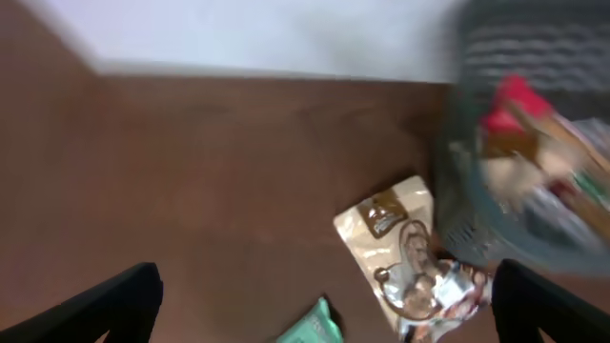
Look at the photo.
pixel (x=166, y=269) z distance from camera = 524 mm.
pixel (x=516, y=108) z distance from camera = 427 mm.
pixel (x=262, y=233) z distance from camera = 533 mm.
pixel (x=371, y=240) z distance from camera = 502 mm.
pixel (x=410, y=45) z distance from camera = 547 mm.
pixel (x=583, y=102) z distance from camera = 456 mm.
